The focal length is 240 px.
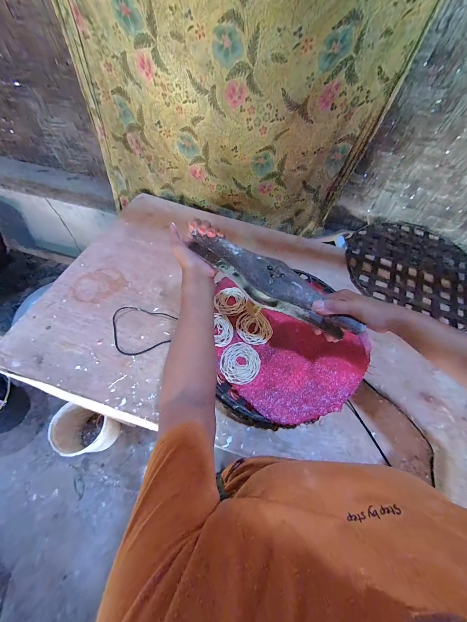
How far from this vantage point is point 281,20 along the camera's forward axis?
1.576 ft

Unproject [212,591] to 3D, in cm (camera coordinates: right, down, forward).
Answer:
(-1.3, 17.6, 15.1)

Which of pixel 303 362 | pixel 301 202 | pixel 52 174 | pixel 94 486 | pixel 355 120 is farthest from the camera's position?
pixel 94 486

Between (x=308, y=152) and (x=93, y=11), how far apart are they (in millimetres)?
590

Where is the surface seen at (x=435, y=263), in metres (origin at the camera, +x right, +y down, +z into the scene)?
(0.647, -0.153, 0.773)

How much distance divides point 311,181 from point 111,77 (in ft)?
1.998

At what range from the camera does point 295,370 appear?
464mm

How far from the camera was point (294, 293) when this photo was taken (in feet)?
1.224

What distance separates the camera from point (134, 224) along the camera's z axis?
2.477 feet

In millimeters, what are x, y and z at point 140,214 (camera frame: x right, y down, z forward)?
(-303, -312, 782)

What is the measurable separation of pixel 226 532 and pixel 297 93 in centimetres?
78.7

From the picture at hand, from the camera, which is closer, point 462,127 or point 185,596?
point 185,596

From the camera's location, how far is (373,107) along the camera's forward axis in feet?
1.899

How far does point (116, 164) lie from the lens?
33.39 inches

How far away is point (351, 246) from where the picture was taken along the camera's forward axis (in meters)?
0.787

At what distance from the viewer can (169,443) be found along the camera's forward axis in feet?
0.902

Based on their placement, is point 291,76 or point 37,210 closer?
point 291,76

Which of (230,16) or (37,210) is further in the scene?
(37,210)

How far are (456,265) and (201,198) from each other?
87.9 centimetres

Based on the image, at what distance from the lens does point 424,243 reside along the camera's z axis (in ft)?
2.637

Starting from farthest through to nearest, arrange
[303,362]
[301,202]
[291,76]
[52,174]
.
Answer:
1. [52,174]
2. [301,202]
3. [291,76]
4. [303,362]

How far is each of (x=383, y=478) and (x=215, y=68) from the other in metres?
0.848

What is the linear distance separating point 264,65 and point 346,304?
57.8cm
